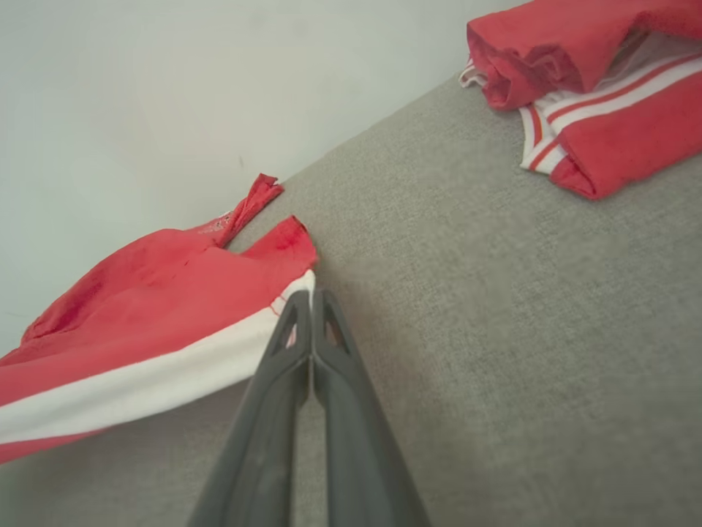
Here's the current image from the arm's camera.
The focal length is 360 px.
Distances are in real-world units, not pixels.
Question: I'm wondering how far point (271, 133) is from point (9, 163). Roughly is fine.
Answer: About 38 centimetres, straight-line.

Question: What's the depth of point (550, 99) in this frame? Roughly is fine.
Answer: It's about 20 centimetres away.

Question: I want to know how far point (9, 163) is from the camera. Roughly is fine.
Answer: I'd estimate 48 centimetres.

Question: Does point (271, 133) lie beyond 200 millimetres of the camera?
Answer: Yep.

